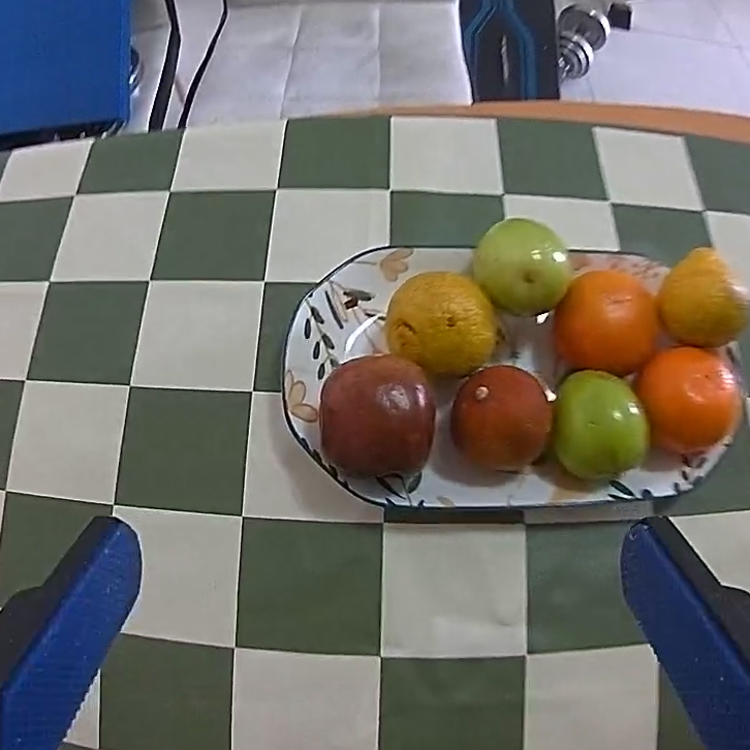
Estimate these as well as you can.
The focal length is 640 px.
> I need to know whether the dark red apple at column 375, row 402 is narrow enough for fingers that open to 0.03 metres. Is it?
no
> what's the camera-frame offset from the dark red apple at column 375, row 402 to the plate at column 335, row 326 (left/right, up/down, forward/back)?
left by 0.024 metres, up by 0.038 metres, forward by 0.078 metres
